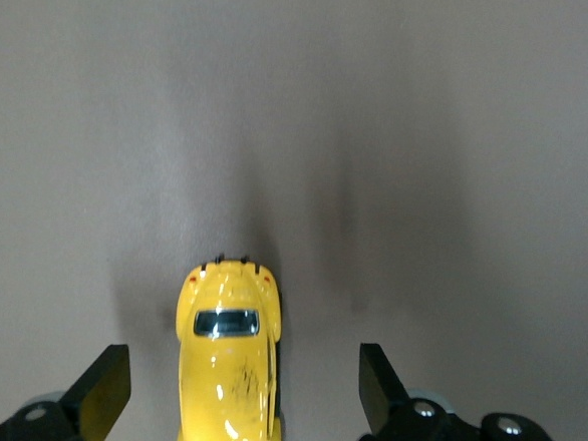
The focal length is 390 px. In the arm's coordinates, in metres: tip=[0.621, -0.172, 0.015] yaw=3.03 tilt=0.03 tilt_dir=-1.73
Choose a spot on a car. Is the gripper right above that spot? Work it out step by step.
Car: pixel (228, 315)
Where the gripper would land: (245, 351)
Offset right in the image ≈ -0.006 m
Offset up in the image ≈ 0.019 m
Image right, in the arm's axes = (cos(yaw), sin(yaw)) = (cos(3.03), sin(3.03)) = (-0.994, 0.111)
Image up, in the arm's axes = (-sin(yaw), cos(yaw)) = (-0.111, -0.994)
Move = offset right × image right + offset up × image up = -0.006 × (-0.994, 0.111) + 0.019 × (-0.111, -0.994) = (0.004, -0.020) m
Target = tip + move = (0.621, -0.172) + (0.004, -0.020) = (0.625, -0.192) m
Distance to move = √(0.004² + (-0.020)²) = 0.02040 m
Lined up (within 0.02 m)? 0.02040 ≥ 0.02, so no
